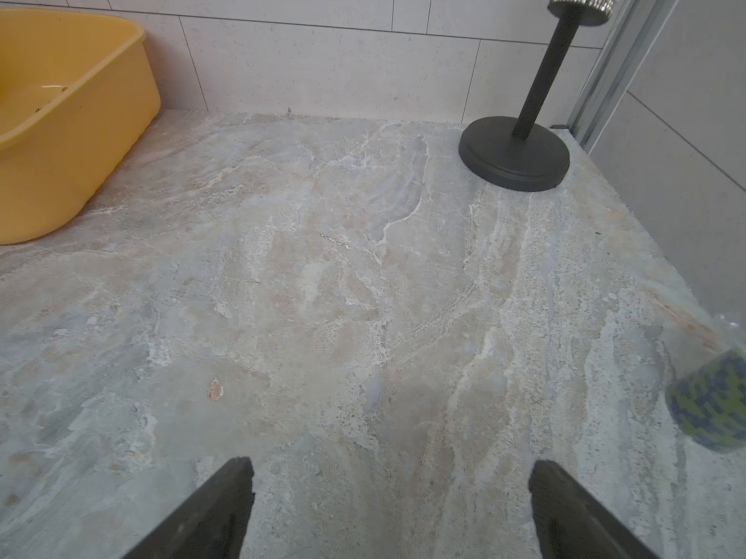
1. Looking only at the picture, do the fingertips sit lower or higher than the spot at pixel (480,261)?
The fingertips are lower in the picture.
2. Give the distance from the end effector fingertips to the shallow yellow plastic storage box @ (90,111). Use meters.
About 0.336 m from the shallow yellow plastic storage box @ (90,111).
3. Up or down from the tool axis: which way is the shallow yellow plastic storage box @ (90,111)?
In the gripper's frame, the vertical direction toward the shallow yellow plastic storage box @ (90,111) is up.
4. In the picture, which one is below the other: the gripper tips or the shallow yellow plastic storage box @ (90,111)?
The gripper tips appear below the shallow yellow plastic storage box @ (90,111) in the picture.
